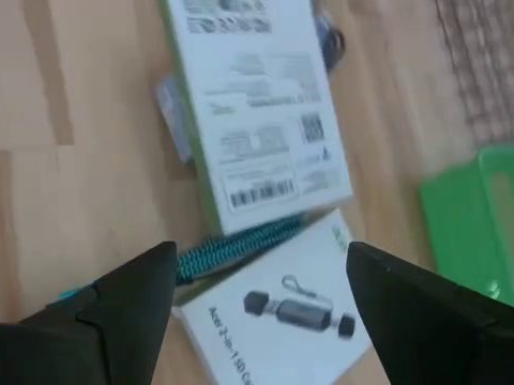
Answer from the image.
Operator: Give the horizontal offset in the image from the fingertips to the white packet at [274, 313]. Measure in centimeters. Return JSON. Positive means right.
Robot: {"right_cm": 1.3}
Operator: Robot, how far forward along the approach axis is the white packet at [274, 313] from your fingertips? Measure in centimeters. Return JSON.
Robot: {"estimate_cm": 5.8}
